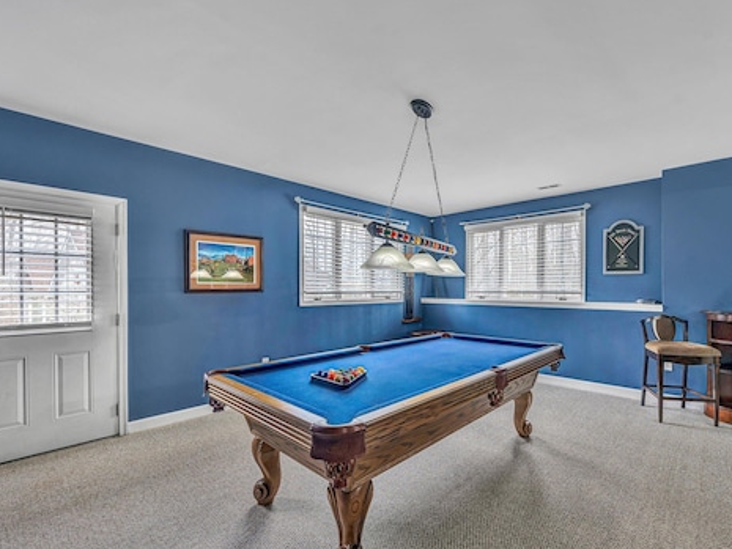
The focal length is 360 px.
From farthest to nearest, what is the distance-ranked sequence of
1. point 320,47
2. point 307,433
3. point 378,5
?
1. point 320,47
2. point 378,5
3. point 307,433

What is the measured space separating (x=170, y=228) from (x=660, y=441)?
4.74 meters

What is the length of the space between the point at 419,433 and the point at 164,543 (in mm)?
1404

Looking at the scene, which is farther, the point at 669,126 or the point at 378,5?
the point at 669,126

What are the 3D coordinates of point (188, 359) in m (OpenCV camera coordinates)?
(-1.67, 0.85, 3.78)

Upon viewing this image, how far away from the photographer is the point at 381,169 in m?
4.04

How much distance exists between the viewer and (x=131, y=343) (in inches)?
138

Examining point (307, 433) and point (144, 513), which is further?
point (144, 513)

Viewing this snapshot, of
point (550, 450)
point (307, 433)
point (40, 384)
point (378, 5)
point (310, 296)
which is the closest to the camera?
point (307, 433)

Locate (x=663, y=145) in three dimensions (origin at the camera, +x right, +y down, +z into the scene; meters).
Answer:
(2.72, -1.17, 3.02)

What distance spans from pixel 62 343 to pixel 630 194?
581cm

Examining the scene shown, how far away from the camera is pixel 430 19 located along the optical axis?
1814mm

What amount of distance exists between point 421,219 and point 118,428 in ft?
15.6

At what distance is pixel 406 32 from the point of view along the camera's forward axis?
1.91 metres

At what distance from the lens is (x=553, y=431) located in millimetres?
2960

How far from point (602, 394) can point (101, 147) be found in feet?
18.5

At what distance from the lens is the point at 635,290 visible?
12.9 feet

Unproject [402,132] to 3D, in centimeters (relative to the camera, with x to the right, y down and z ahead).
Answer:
(34, -117, 310)

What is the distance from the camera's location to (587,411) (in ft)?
11.1

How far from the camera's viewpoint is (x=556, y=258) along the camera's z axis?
15.3 ft

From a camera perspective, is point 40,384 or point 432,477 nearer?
point 432,477

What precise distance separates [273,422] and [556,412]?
3041mm

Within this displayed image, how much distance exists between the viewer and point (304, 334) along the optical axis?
4.63 meters
